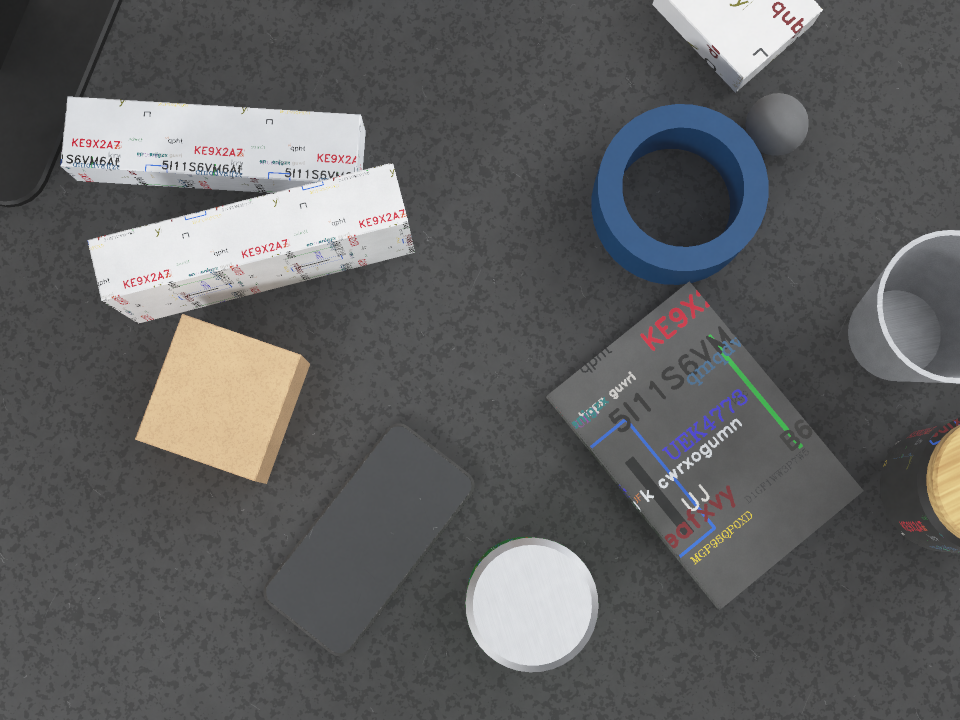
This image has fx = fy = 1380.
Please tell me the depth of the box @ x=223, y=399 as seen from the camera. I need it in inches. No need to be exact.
33 inches
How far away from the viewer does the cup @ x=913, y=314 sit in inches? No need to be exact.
35 inches
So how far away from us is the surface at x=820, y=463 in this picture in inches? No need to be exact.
34 inches
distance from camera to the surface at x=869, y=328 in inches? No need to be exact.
32 inches
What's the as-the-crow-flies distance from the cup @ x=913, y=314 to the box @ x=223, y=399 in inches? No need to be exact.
17 inches
